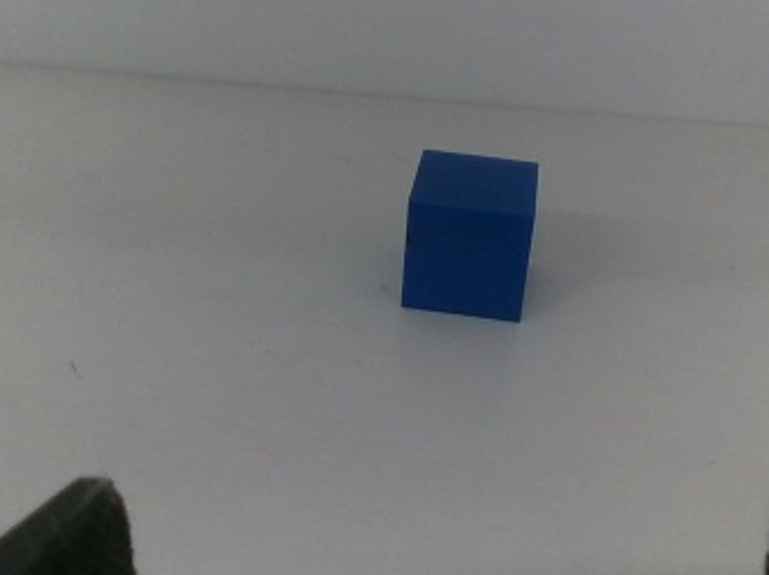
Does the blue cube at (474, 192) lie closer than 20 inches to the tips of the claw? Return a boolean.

True

